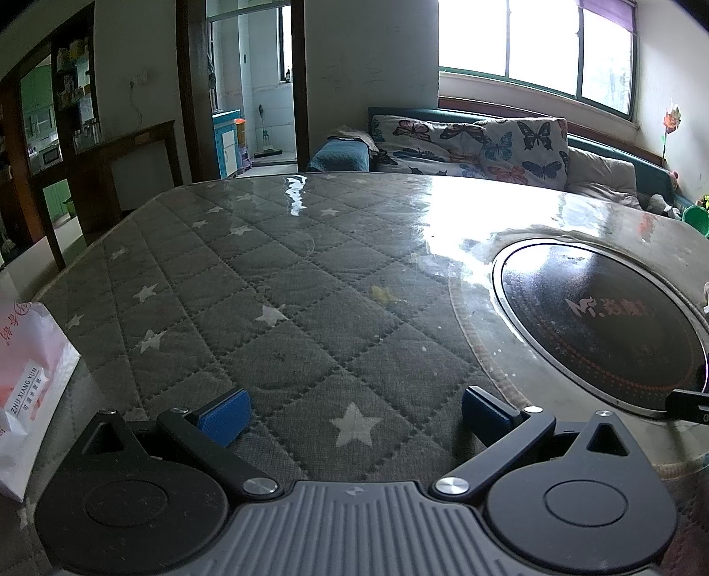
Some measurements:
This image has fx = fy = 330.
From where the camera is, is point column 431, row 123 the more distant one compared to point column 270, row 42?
No
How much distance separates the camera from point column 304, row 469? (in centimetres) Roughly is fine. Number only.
13
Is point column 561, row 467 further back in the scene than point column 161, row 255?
No
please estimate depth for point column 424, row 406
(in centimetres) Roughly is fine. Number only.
15
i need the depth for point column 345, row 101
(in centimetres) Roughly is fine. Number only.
163
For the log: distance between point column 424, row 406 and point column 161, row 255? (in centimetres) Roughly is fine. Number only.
28
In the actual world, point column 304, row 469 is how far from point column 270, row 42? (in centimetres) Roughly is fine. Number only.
445
